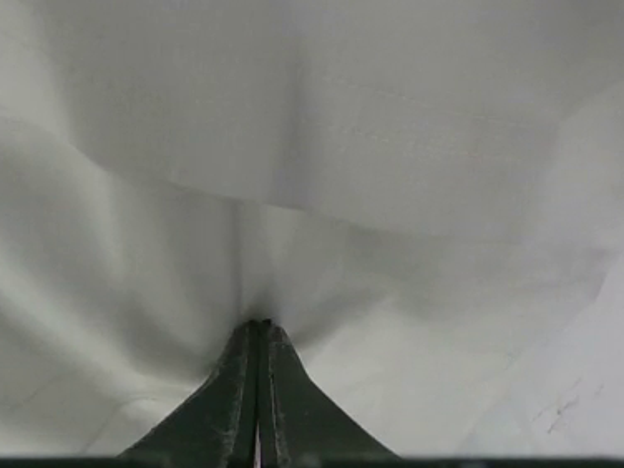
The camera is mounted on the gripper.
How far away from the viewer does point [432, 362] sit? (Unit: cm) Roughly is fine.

Maybe 18 centimetres.

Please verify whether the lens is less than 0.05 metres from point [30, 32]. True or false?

false

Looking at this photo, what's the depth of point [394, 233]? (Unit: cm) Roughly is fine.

The camera is 15 centimetres from point [394, 233].

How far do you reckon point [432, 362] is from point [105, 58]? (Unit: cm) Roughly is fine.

12 centimetres or so.

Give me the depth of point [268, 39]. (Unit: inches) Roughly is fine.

Estimated at 4 inches.

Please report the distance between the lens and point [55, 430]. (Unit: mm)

152 millimetres, roughly.

